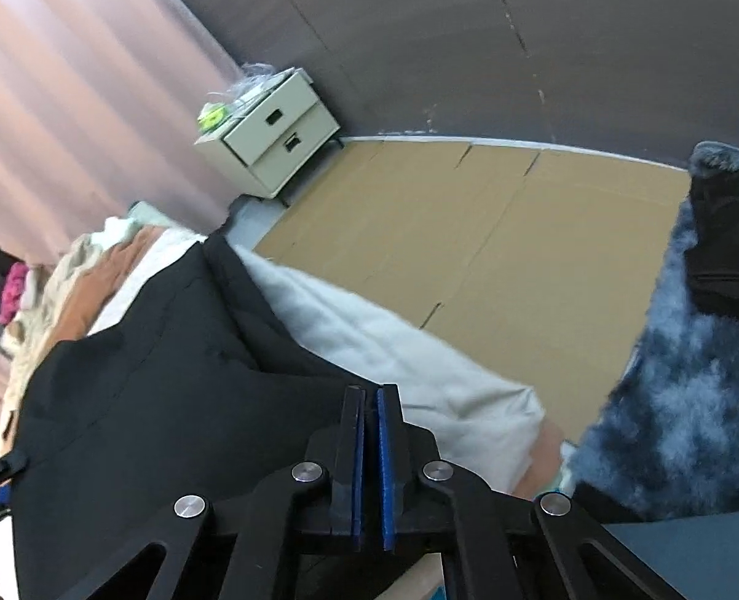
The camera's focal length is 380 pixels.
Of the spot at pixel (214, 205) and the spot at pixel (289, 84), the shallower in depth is the spot at pixel (289, 84).
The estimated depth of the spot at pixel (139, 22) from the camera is 1044 millimetres.
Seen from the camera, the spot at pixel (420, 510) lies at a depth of 71 millimetres.
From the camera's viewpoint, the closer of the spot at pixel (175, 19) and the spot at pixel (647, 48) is the spot at pixel (647, 48).
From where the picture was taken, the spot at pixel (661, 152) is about 590 millimetres away.
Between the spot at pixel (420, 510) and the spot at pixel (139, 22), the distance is 1840 millimetres.
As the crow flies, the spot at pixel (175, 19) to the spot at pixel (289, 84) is 694 millimetres.
